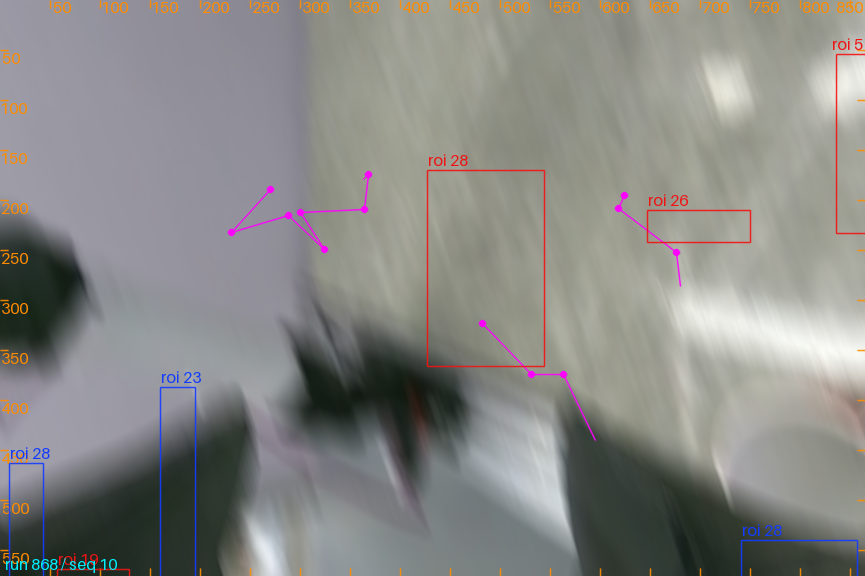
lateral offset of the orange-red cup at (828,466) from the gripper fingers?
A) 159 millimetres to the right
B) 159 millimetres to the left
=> A) 159 millimetres to the right
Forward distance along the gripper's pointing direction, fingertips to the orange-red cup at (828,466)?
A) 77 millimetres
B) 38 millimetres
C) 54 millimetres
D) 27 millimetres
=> B) 38 millimetres
